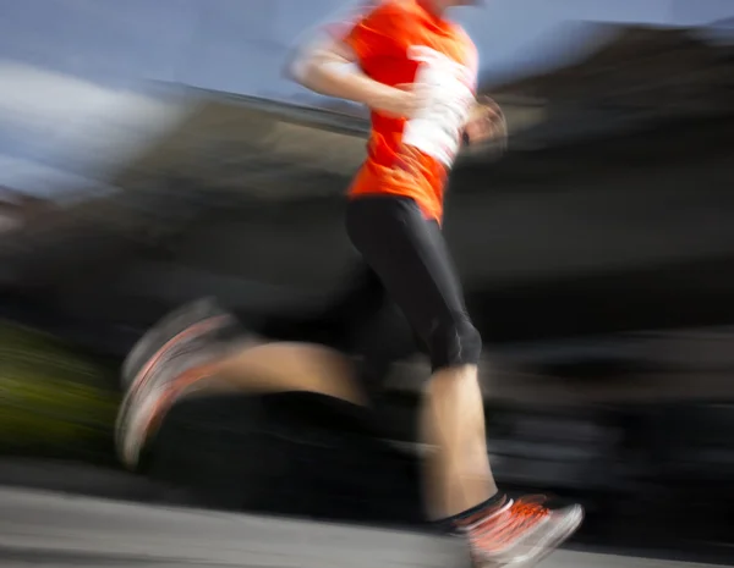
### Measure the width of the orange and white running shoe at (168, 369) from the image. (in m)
0.11 m.

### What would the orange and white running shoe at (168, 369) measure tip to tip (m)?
0.27 m.

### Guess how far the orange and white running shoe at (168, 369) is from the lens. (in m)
1.79 m.

